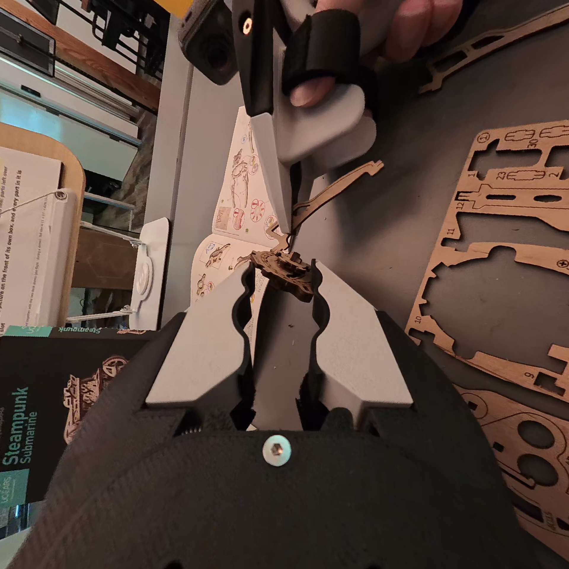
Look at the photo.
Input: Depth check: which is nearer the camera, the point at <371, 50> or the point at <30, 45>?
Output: The point at <371, 50>.
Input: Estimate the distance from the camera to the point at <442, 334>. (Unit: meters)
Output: Around 0.123 m.
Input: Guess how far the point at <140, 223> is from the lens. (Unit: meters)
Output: Around 3.213 m.
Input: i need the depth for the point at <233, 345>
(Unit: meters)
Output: Around 0.079 m.
